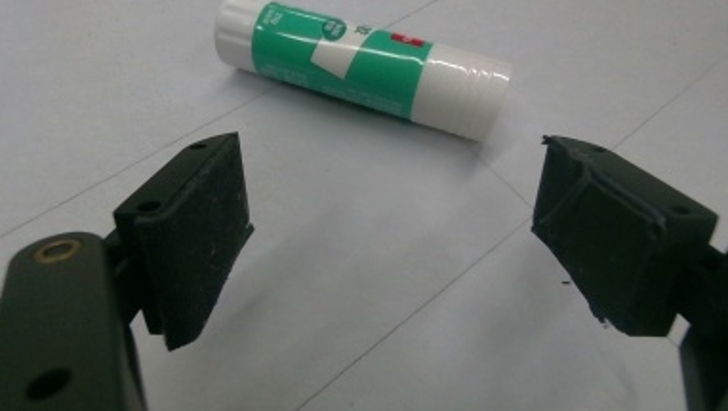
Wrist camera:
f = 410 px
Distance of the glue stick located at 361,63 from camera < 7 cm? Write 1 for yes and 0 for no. 0
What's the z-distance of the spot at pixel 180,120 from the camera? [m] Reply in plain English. The depth of the spot at pixel 180,120 is 0.143 m.
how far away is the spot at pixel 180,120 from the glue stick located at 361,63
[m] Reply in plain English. Straight-line distance, the glue stick located at 361,63 to the spot at pixel 180,120: 0.067 m.
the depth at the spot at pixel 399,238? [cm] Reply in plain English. The range from the camera to the spot at pixel 399,238 is 12.5 cm.
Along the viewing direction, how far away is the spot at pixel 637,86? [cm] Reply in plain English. In camera coordinates, the spot at pixel 637,86 has a depth of 15.1 cm.
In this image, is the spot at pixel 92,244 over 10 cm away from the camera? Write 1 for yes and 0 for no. 0
